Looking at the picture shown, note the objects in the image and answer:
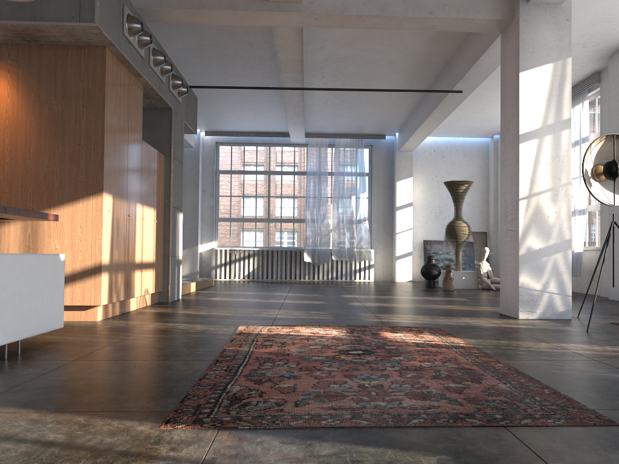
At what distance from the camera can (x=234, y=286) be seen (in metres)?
11.6

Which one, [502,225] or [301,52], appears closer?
[502,225]

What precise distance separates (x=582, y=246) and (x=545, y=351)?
22.2 ft

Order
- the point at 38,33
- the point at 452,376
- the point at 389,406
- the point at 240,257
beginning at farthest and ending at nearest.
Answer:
1. the point at 240,257
2. the point at 38,33
3. the point at 452,376
4. the point at 389,406

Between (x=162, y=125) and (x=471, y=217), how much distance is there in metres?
9.69

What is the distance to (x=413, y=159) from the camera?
14812 millimetres

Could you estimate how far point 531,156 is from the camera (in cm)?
585

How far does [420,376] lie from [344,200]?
460 inches

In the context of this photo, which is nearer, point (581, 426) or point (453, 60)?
point (581, 426)

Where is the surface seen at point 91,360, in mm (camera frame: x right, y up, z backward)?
(-1491, -724, -3318)

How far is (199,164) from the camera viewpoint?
14176mm

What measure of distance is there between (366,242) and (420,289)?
342 cm

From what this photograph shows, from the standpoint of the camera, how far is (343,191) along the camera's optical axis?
1443 cm

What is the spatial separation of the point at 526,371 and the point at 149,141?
20.1 feet

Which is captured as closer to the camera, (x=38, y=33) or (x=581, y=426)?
(x=581, y=426)

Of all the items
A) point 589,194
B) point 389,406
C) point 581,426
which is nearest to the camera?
point 581,426

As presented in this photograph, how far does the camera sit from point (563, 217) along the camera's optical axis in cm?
586

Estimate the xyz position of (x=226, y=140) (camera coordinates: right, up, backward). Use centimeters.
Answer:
(-289, 281, -1459)

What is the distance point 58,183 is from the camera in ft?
17.1

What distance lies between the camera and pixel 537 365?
10.8 ft

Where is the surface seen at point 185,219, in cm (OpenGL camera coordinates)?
(-388, 65, -1413)

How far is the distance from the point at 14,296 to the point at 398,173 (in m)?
11.9

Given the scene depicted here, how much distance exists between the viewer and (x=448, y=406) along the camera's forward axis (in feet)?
7.68
